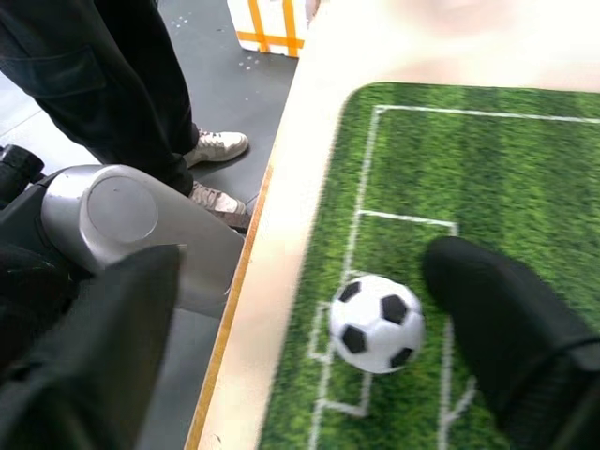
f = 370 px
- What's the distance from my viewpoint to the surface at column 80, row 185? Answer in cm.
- 26.6 cm
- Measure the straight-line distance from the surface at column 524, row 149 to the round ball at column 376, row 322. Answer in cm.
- 8.4 cm
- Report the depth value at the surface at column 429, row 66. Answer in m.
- 0.169 m
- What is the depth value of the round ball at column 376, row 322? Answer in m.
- 0.087 m
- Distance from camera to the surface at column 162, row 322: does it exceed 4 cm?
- yes
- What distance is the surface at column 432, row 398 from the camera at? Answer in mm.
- 94 mm
